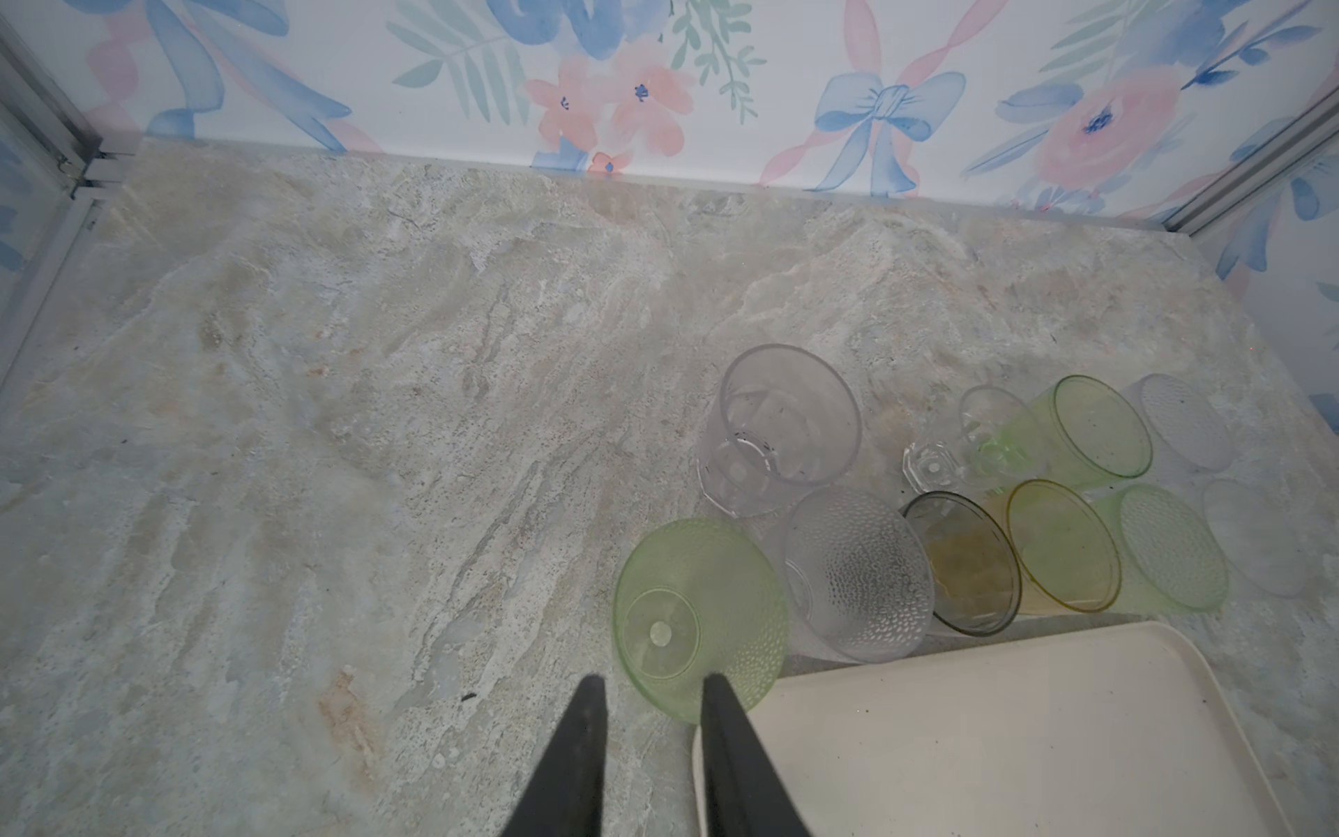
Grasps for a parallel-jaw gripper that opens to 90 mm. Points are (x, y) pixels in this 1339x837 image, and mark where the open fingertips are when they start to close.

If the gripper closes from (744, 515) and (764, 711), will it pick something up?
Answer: Yes

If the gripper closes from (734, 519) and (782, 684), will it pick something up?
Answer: Yes

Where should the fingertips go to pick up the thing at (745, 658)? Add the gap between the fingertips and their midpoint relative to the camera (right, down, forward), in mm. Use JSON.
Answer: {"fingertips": [[737, 516], [785, 686]], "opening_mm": 78, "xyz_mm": [51, 80, 239]}

